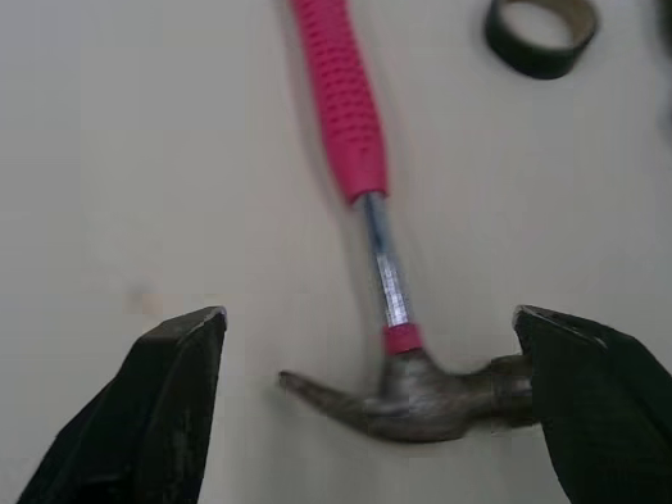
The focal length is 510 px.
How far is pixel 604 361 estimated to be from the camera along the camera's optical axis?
2.81 inches

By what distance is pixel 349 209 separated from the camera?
170 millimetres

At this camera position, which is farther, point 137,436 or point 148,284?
point 148,284

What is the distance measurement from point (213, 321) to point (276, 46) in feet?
0.454

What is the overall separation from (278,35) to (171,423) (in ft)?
0.557

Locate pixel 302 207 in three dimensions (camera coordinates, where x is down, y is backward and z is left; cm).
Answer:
(-1.5, -16.9, 1.1)

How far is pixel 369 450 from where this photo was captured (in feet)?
0.449

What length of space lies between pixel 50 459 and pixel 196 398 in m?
0.023

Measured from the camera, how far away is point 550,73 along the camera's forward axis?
0.648ft

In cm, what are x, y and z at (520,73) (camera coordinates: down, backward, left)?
(-6.9, -19.9, -7.2)

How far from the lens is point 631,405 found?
0.213 ft

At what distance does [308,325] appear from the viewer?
0.151 m

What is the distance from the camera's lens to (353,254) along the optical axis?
162 millimetres

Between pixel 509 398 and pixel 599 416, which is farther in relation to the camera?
pixel 509 398

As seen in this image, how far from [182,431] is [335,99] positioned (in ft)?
0.417

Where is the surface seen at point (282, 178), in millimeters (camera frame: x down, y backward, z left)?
(-25, -173, 18)

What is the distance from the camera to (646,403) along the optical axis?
63 millimetres

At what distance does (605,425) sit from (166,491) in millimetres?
61

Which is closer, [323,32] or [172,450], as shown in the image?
[172,450]

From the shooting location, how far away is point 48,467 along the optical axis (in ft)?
0.198

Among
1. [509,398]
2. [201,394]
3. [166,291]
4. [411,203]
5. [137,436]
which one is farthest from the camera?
[411,203]

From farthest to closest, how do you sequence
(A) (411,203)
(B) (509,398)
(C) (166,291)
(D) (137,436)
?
(A) (411,203), (C) (166,291), (B) (509,398), (D) (137,436)
